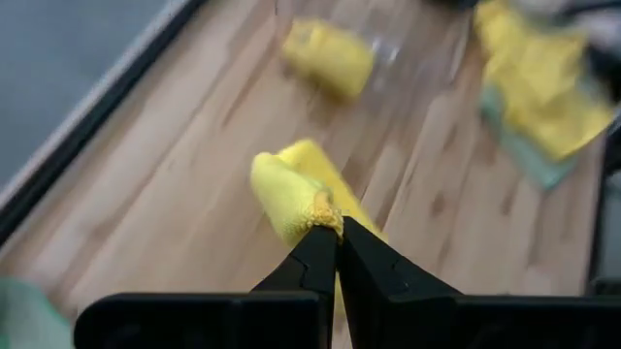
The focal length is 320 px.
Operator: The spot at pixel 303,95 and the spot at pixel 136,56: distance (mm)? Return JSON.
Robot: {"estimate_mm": 248}
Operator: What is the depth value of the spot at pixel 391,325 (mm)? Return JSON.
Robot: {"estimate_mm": 56}
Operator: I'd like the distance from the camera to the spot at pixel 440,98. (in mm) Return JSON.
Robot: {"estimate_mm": 535}
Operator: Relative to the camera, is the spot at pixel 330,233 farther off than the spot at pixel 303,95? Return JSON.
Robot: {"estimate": false}
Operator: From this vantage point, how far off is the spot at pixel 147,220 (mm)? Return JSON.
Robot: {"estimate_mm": 390}
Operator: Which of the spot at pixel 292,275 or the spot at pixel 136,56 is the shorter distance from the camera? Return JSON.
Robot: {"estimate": "spot at pixel 292,275"}
